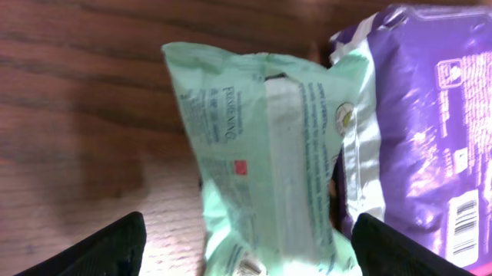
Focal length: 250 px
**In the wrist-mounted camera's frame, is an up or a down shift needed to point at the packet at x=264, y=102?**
Up

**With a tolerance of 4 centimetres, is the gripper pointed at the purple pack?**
No

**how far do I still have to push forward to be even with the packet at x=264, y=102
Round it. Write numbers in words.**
One centimetre

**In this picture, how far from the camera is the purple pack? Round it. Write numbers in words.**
Ten centimetres

